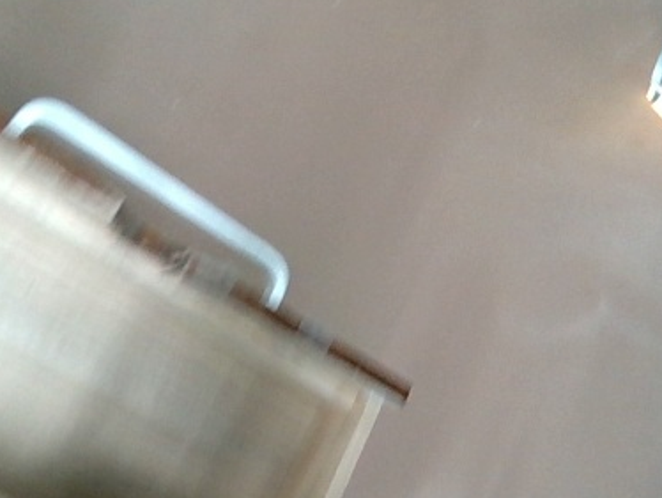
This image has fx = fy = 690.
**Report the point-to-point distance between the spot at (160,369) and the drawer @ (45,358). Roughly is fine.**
65 mm.

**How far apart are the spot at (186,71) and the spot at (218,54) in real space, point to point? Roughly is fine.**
32 mm.

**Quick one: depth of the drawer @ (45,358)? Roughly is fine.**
360 mm.

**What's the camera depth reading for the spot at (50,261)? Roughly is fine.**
367 mm.

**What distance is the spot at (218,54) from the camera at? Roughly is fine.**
548 mm.

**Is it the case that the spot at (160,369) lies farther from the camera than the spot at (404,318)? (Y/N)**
N.

